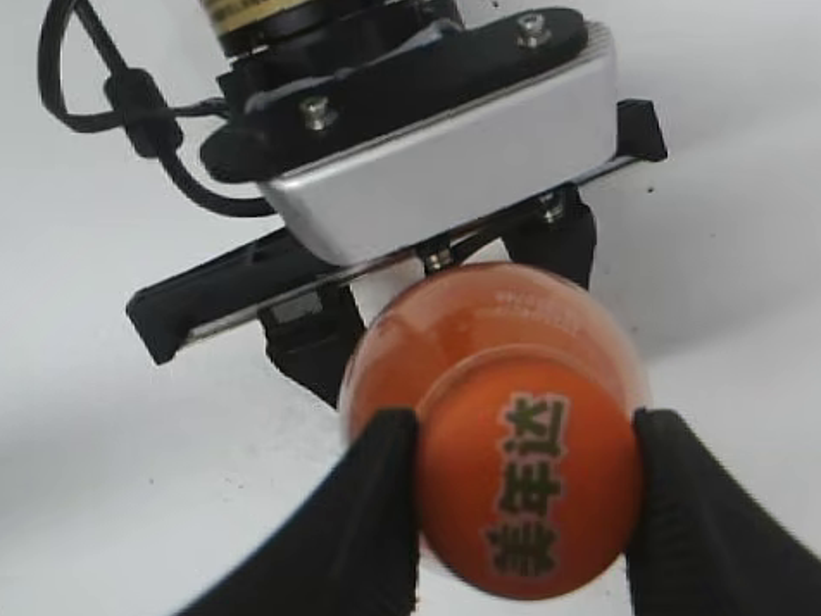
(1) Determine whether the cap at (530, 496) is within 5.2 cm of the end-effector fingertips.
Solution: yes
